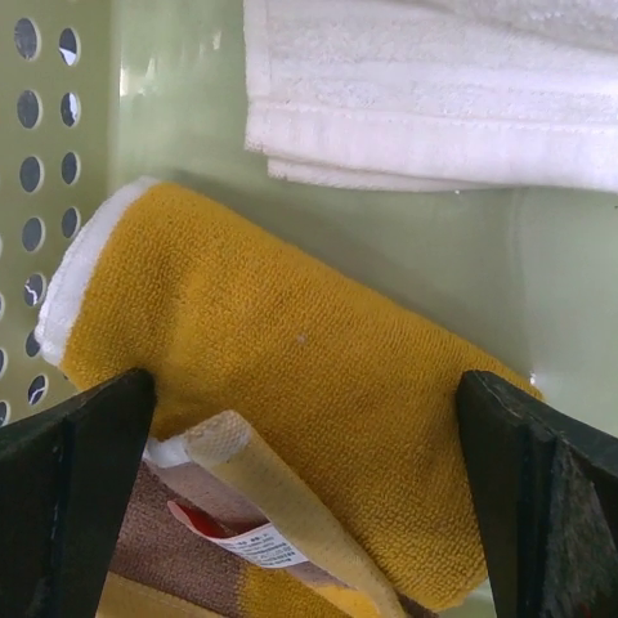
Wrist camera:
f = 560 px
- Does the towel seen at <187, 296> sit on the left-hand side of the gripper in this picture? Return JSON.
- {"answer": true}
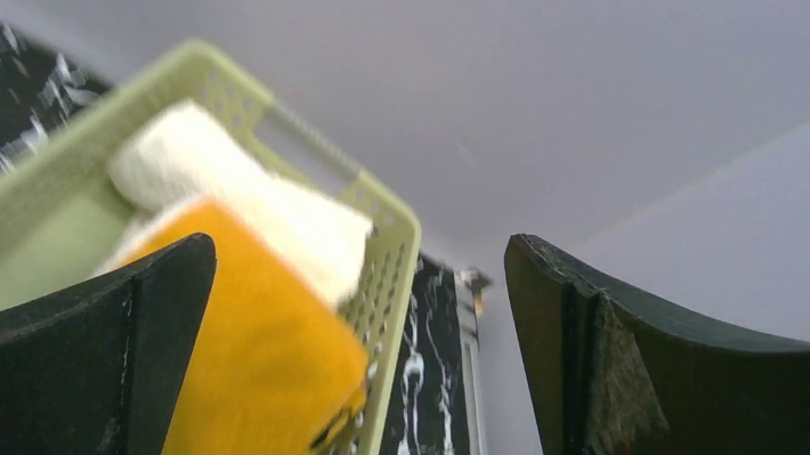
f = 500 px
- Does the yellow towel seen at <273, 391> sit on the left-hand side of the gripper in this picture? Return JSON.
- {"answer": true}
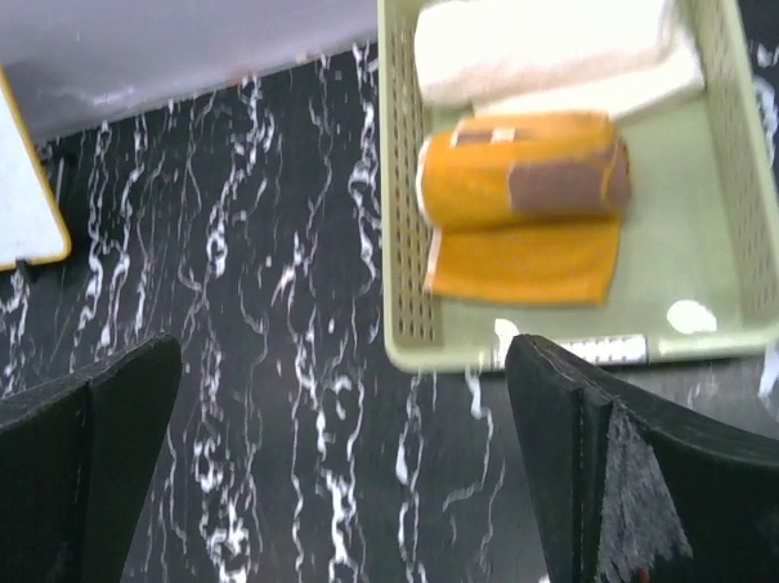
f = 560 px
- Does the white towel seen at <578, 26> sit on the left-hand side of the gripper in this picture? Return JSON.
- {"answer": false}
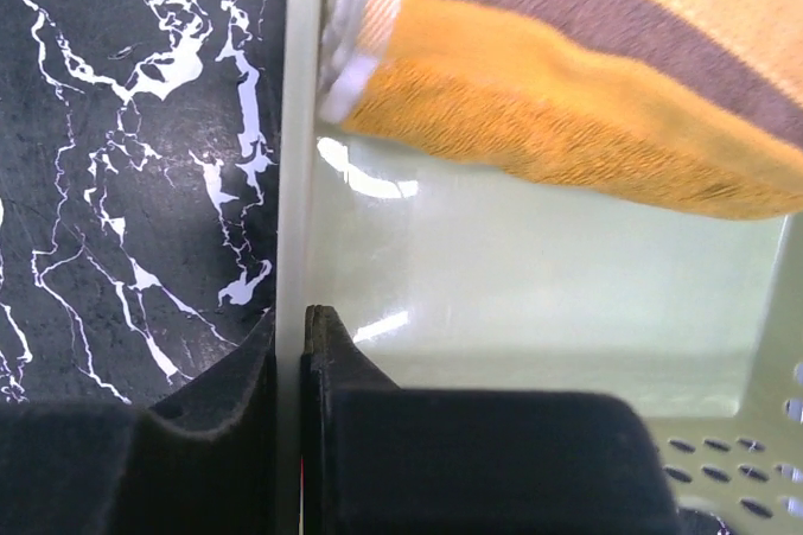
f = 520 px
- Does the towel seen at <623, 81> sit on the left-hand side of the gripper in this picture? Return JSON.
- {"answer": false}
